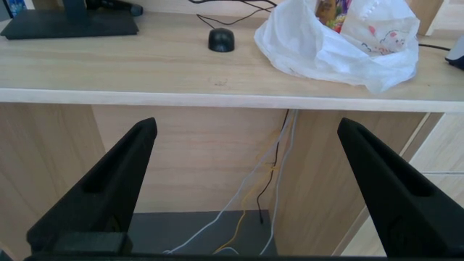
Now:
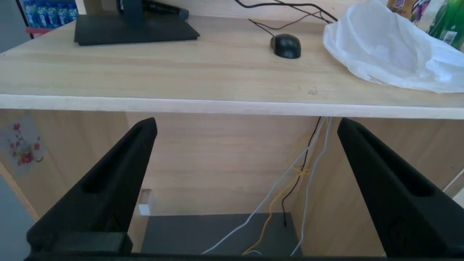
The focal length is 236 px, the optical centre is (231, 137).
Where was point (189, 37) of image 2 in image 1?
[129, 32]
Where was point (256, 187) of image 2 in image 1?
[230, 184]
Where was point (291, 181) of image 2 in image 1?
[265, 178]
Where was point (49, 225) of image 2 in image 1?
on the gripper
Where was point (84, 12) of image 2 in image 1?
[32, 7]
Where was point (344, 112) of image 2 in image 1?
[246, 103]
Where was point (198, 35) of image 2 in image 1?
[137, 30]
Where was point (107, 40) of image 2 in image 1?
[41, 35]
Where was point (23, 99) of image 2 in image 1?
out of view
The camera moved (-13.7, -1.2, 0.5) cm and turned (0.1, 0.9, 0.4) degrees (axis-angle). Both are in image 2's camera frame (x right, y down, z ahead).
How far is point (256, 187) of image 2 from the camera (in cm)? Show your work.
Match in image 1: (230, 184)
Lens distortion: small
Corrected for the turn = (230, 184) rotated by (-0.1, -0.9, -0.4) degrees = (227, 184)
Shift in x = 227 - 256 = -29 px
Pixels from centre = 227 - 231 = -4 px
Depth = (focal length · move right - pixels from centre · move ahead) / shift = (236 · (-13.7) - (-4) · 0.5) / (-29) = (-3233.2 - (-2)) / (-29) = -3231.2 / (-29) = 111.4 cm
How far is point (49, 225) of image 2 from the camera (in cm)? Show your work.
Match in image 1: it moves with the camera, so can't triangulate
Estimated depth ≈ 6.7 cm
